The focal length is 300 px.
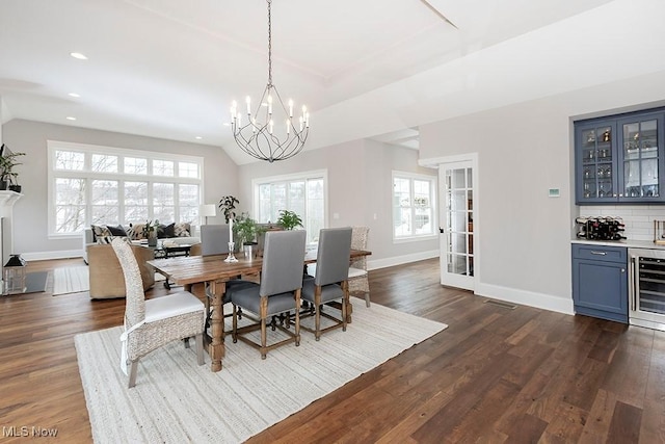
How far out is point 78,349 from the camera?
284cm

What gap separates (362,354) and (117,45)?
4.65 meters

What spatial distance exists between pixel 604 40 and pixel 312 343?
412cm

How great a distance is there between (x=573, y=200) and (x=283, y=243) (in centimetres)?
364

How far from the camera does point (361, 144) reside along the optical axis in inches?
246

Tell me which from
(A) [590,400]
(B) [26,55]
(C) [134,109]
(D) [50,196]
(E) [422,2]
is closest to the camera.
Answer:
(A) [590,400]

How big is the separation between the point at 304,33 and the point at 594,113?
138 inches

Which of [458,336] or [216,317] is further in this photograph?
[458,336]

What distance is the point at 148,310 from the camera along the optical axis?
92.9 inches

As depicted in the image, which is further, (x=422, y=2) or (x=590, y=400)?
(x=422, y=2)

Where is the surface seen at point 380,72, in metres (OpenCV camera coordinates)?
(0.68, -2.10, 4.27)

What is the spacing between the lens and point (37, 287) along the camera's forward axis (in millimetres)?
5023

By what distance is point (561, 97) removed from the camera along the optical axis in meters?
3.70

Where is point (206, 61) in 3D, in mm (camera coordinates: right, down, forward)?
(-1739, -2205, 4199)

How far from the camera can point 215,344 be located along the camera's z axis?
2.48 metres

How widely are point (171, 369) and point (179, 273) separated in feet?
2.55

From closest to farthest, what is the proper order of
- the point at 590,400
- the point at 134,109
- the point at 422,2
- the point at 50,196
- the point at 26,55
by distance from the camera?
the point at 590,400, the point at 422,2, the point at 26,55, the point at 134,109, the point at 50,196

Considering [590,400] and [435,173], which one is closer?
[590,400]

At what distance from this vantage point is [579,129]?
3.79 meters

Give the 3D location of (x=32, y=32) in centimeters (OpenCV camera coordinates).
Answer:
(-357, -225, 363)

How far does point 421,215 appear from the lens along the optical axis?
7.72 m

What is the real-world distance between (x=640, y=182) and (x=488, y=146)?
66.1 inches

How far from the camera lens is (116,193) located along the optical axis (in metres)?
8.58
